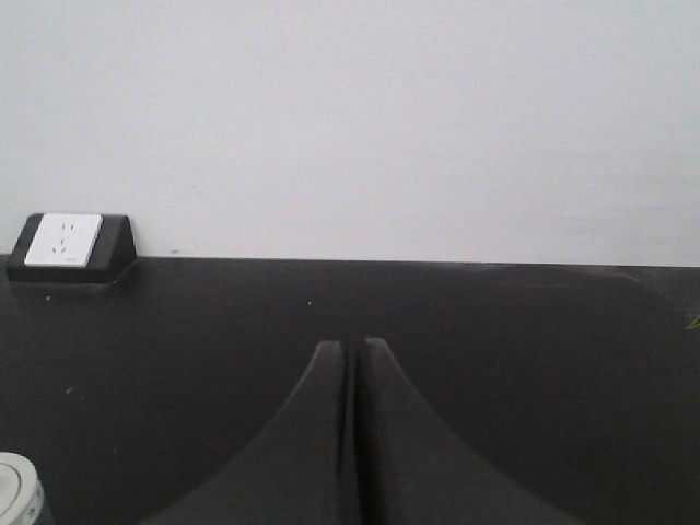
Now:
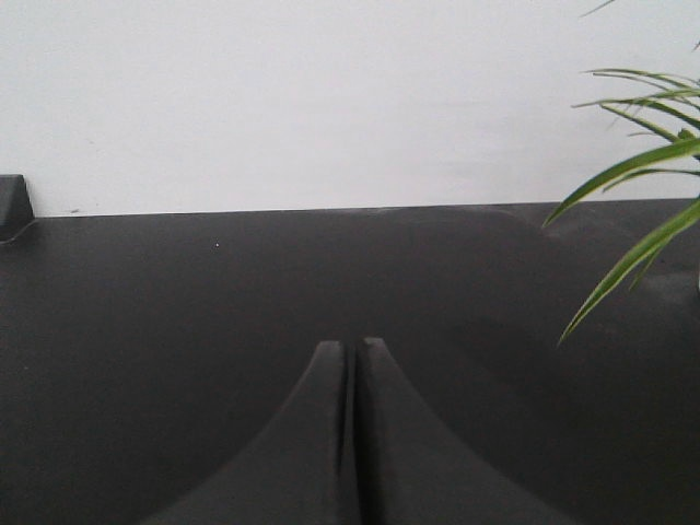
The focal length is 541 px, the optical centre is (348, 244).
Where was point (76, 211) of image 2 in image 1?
[176, 252]
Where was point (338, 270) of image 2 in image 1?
[434, 345]
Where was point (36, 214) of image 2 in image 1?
[139, 253]
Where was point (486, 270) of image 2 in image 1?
[607, 358]
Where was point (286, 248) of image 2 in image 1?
[378, 311]
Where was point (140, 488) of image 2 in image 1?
out of view
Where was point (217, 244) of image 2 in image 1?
[308, 300]
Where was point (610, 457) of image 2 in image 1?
out of view
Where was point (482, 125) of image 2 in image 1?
[609, 179]
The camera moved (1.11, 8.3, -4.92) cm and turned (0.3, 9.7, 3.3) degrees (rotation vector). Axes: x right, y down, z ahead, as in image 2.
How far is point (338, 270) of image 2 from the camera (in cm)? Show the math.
In image 1: (434, 345)
Lens distortion: small
With the camera's turn undone = (434, 345) rotated by (-0.3, -9.7, -3.3) degrees = (347, 344)
Parallax in y = 344 - 270 = 74 px
Pixels from centre = 344 - 244 = 100 px
Depth = (focal length · move down - pixels from centre · move ahead) / parallax = (541 · 8.3 - 100 · (-4.92)) / 74 = (4490.3 - (-492)) / 74 = 4982.3 / 74 = 67.3 cm
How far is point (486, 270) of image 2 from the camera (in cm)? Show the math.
In image 1: (607, 358)
Lens distortion: small
With the camera's turn undone = (607, 358) rotated by (-0.3, -9.7, -3.3) degrees = (508, 342)
Parallax in y = 342 - 270 = 72 px
Pixels from centre = 342 - 244 = 98 px
Depth = (focal length · move down - pixels from centre · move ahead) / parallax = (541 · 8.3 - 98 · (-4.92)) / 72 = (4490.3 - (-482.16)) / 72 = 4972.46 / 72 = 69.1 cm
